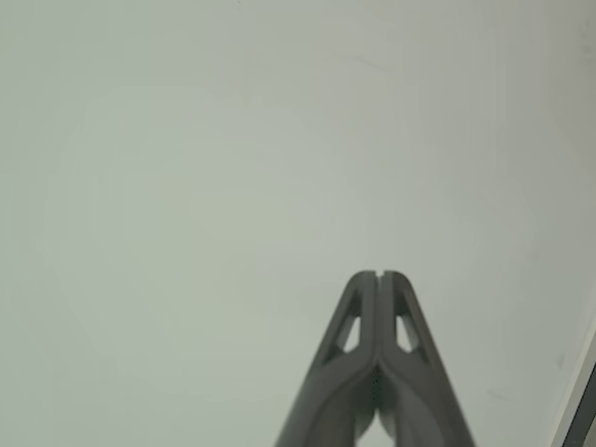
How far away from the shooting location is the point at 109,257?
73.4 cm

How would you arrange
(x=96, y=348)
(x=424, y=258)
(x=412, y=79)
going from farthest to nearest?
(x=96, y=348) > (x=424, y=258) > (x=412, y=79)

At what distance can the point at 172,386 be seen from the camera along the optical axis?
834 millimetres

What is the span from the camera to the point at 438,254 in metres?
0.687

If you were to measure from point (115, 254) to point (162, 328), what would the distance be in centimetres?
13.4

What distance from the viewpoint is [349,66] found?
0.591 metres

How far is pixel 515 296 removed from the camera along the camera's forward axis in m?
0.706

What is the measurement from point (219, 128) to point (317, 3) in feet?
0.609

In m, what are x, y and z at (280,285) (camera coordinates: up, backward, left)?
(-0.090, -0.733, 0.025)

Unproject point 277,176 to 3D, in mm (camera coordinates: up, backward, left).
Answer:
(60, -660, 25)

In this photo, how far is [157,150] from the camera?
25.98 inches

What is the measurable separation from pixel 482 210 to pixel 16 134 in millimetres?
585

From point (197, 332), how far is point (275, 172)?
289 millimetres

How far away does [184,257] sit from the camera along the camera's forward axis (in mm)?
726

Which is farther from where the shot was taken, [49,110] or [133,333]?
[133,333]

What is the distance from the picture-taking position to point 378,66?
0.587 m

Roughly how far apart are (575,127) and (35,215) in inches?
27.67

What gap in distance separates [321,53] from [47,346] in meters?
0.595

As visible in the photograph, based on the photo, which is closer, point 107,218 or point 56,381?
point 107,218

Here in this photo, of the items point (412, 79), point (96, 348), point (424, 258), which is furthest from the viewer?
point (96, 348)

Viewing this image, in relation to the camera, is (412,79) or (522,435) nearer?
(412,79)

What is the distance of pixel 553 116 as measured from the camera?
0.588 m

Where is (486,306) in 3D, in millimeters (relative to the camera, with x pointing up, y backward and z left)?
(-125, -719, -282)
